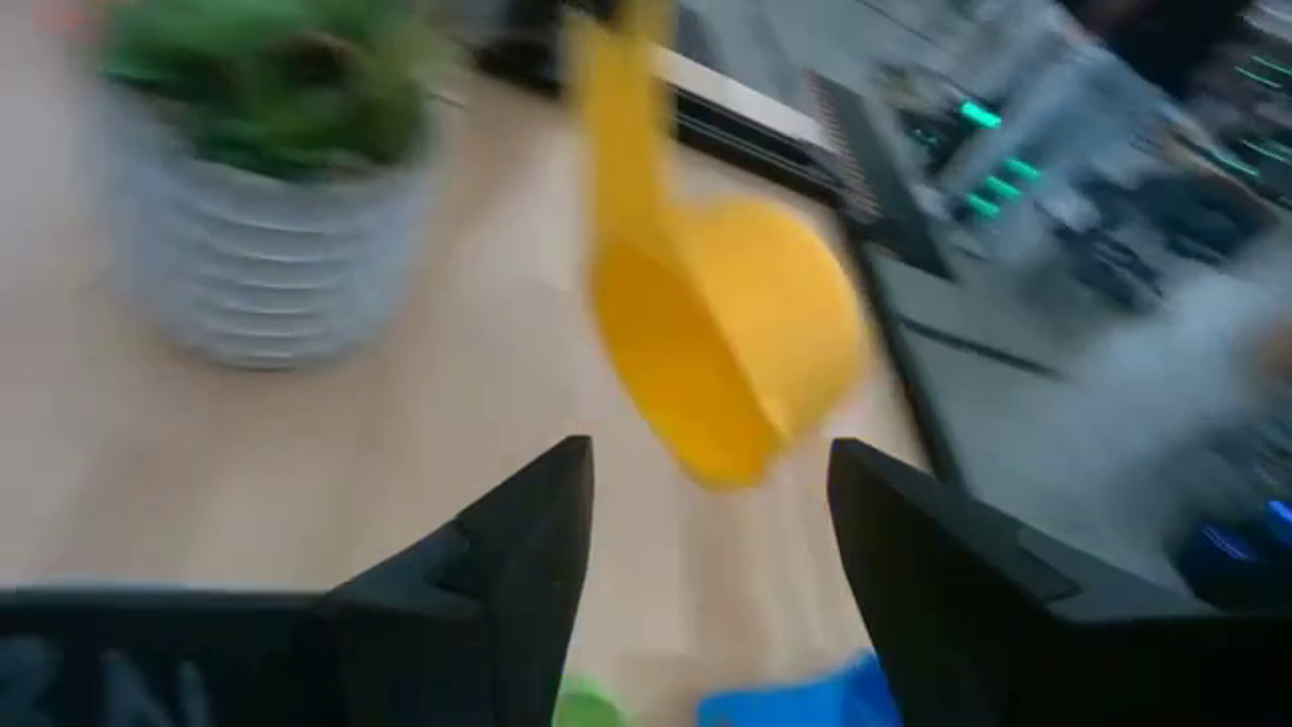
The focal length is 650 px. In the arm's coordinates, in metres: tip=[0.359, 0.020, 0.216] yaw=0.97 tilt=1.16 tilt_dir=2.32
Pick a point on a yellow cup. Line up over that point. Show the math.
Yellow cup: at (729, 346)
Going straight down, the gripper lands: below the image
Gap right in the image ≈ 0.018 m
Gap up in the image ≈ 0.052 m
Image right, in the arm's axes = (cos(yaw), sin(yaw)) = (cos(0.97), sin(0.97)) = (0.565, 0.825)
Image up, in the arm's axes = (-sin(yaw), cos(yaw)) = (-0.825, 0.565)
Move = gap right × image right + gap up × image up = 0.018 × (0.565, 0.825) + 0.052 × (-0.825, 0.565) = (-0.033, 0.044) m
Target = tip + move = (0.359, 0.020) + (-0.033, 0.044) = (0.326, 0.064) m
Distance to move = √((-0.033)² + 0.044²) = 0.055 m
Already lined up (within 0.02 m)? 0.055 ≥ 0.02, so no
